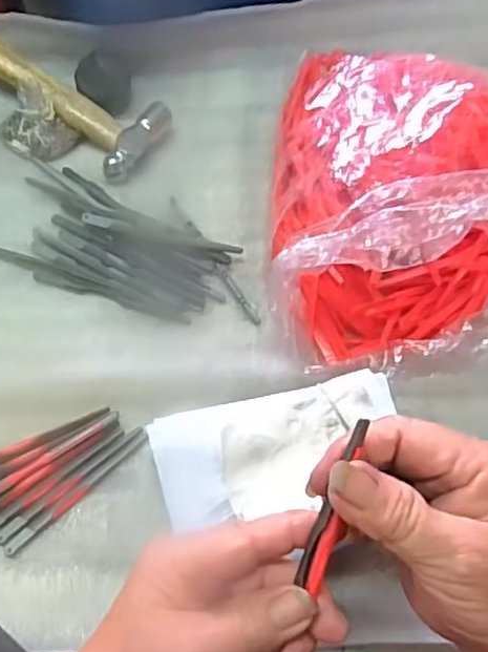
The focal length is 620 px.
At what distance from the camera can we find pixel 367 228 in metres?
0.33

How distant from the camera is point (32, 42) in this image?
0.44 metres

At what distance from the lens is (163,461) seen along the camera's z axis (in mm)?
318

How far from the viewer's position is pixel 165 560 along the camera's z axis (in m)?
0.24

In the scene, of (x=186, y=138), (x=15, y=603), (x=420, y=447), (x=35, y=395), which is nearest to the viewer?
(x=420, y=447)

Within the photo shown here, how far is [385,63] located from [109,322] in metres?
0.23

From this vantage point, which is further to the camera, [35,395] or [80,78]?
[80,78]

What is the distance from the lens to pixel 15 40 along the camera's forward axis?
0.43 meters

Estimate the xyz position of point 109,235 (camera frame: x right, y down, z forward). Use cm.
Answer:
(-8.8, -5.7, 40.2)

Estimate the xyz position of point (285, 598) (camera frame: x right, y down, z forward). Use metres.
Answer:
(0.016, 0.106, 0.235)

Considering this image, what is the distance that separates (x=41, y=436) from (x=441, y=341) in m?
0.24

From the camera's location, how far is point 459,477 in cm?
23.3

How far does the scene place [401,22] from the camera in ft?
1.57

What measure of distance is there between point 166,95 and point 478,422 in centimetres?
30.5

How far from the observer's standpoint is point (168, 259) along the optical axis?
0.40m

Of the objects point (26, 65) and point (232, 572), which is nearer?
point (232, 572)

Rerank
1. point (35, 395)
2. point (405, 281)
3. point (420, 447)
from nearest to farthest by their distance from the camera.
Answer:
1. point (420, 447)
2. point (35, 395)
3. point (405, 281)

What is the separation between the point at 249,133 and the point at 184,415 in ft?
0.73

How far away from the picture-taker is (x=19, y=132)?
1.366ft

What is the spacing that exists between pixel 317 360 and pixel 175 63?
0.24 metres

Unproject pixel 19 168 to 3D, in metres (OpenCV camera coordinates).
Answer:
(-0.152, -0.105, 0.416)

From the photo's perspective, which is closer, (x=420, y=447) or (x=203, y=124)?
(x=420, y=447)

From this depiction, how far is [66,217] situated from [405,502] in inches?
11.12
